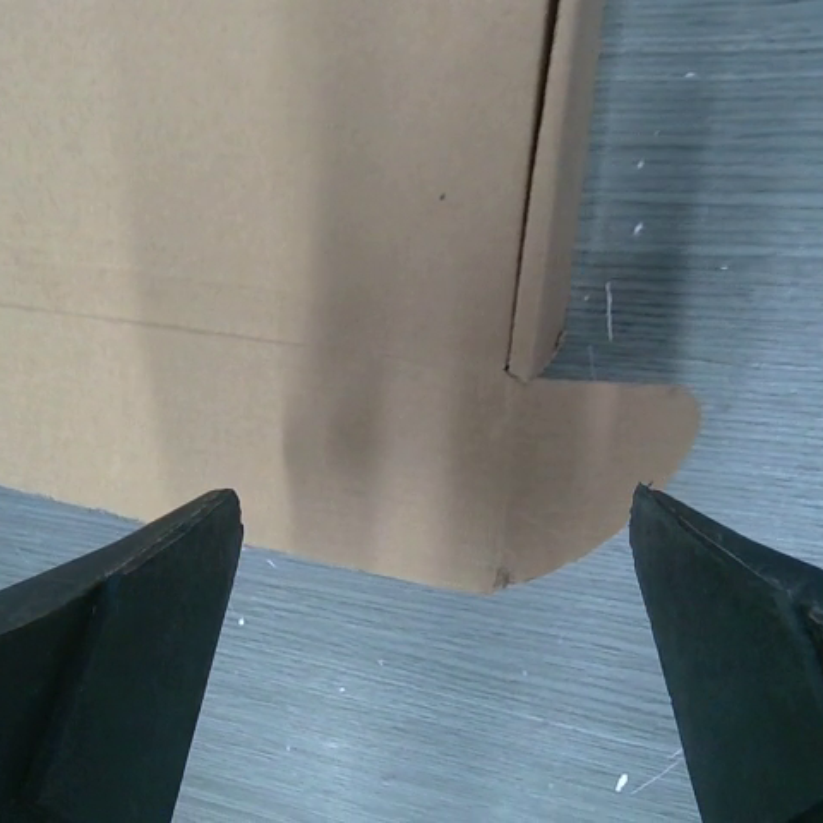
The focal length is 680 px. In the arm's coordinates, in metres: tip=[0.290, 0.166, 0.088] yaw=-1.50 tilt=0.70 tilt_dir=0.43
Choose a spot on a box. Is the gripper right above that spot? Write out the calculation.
Box: pixel (247, 244)
Going straight down, the gripper lands at: (442, 484)
Error right in the image ≈ -0.048 m
Error up in the image ≈ 0.056 m
Image right, in the arm's axes = (cos(yaw), sin(yaw)) = (cos(-1.50), sin(-1.50)) = (0.071, -0.997)
Image up, in the arm's axes = (-sin(yaw), cos(yaw)) = (0.997, 0.071)
Move = error right × image right + error up × image up = -0.048 × (0.071, -0.997) + 0.056 × (0.997, 0.071) = (0.052, 0.052) m
Goal = tip + move = (0.290, 0.166) + (0.052, 0.052) = (0.342, 0.218) m
Distance to move = √(0.052² + 0.052²) = 0.074 m
Lined up (within 0.02 m)? 0.074 ≥ 0.02, so no
